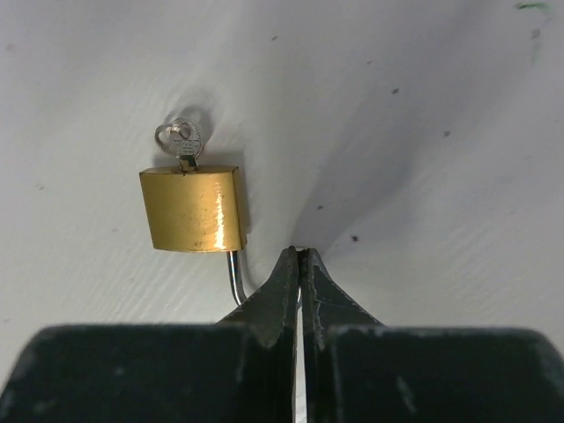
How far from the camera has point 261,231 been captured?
0.153m

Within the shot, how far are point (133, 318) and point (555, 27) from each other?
19.7cm

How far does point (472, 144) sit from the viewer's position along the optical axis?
127mm

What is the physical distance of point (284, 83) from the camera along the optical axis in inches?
5.21

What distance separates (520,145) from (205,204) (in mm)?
112

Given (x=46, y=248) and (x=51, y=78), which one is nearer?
(x=51, y=78)

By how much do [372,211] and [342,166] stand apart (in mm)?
21

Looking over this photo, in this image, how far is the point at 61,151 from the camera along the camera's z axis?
0.514ft

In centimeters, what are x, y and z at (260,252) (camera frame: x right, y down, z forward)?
(-0.8, 1.7, 15.6)

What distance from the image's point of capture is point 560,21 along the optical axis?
111 millimetres

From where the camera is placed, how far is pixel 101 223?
16.5cm

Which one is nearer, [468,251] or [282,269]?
[282,269]

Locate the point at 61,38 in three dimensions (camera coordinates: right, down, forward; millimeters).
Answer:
(-79, -62, 141)

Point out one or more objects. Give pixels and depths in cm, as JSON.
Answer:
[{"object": "table", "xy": [479, 141], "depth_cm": 12.7}, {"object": "padlock", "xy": [194, 210], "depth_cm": 14.1}]

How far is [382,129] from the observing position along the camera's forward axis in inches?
5.17

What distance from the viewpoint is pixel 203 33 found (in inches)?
5.19

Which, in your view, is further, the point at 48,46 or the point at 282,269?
the point at 48,46
